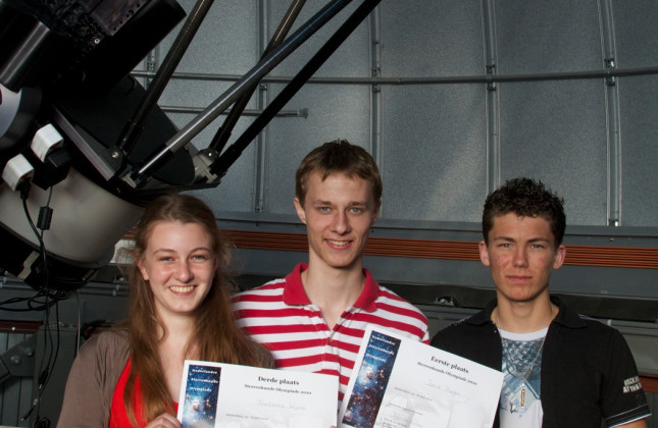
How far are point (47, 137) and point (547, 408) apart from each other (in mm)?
1898

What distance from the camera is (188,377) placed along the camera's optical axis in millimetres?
1991

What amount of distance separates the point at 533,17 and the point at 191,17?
455 cm

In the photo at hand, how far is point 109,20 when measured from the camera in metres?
2.34

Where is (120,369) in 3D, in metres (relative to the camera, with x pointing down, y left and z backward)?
(0.49, 0.65, -2.19)

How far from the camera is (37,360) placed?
4.92m

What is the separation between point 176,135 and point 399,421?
1.32 metres

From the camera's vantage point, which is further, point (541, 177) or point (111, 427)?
point (541, 177)

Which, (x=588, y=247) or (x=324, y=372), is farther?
(x=588, y=247)

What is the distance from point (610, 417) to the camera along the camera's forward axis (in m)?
2.28

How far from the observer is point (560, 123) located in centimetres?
620

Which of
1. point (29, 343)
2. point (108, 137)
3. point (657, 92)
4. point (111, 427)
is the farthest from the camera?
point (657, 92)

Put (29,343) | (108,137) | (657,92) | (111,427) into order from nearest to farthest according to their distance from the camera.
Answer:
(111,427), (108,137), (29,343), (657,92)

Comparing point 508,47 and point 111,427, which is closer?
point 111,427

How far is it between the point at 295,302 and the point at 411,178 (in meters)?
4.12

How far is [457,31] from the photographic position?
21.5 feet

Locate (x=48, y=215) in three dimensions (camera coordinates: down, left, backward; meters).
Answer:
(0.01, 1.01, -2.53)

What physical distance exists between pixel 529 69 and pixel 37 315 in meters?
4.63

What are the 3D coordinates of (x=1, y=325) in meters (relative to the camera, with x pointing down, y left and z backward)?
(0.82, 2.42, -5.18)

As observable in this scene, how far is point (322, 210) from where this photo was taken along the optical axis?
8.29ft

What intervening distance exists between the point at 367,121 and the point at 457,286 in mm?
1974

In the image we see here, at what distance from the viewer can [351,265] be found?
2555mm

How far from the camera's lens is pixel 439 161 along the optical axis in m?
6.44
